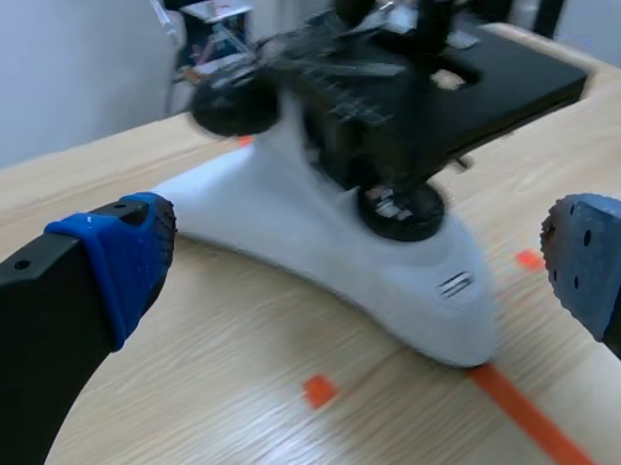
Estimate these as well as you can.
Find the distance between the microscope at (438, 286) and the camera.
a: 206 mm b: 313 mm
b
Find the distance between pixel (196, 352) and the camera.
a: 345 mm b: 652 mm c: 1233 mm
a
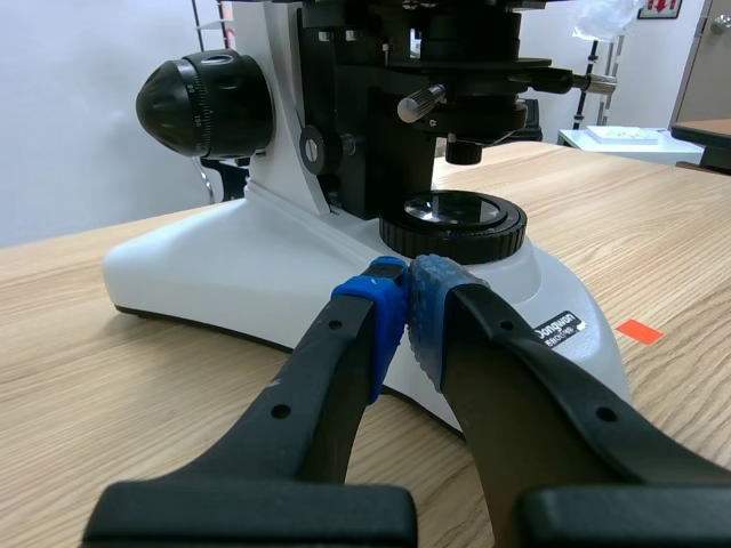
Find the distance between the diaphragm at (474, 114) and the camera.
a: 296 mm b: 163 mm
b
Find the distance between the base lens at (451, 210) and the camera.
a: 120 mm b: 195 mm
b
